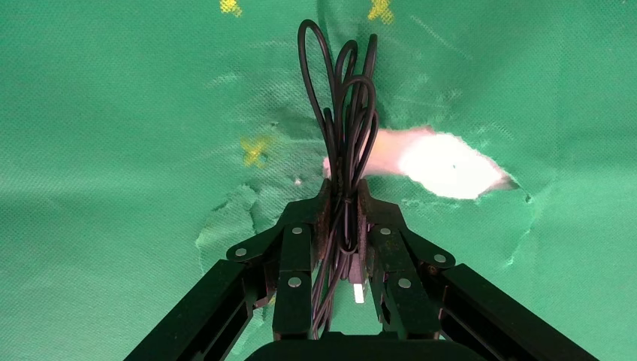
The camera sees the surface at [510, 177] at a depth of 172mm.
Looking through the camera, the surface at [217, 52] is about 147mm away.
The difference in camera distance, the surface at [407, 135] minus the surface at [324, 207], is 33mm.
The vector from the surface at [324, 207] to the surface at [571, 153] has a length of 140mm.
Seen from the camera, the surface at [571, 153] lies at a depth of 171mm.
The distance between the lens and the surface at [557, 72] is 161mm.
The camera is separated from the surface at [348, 201] by 145mm.
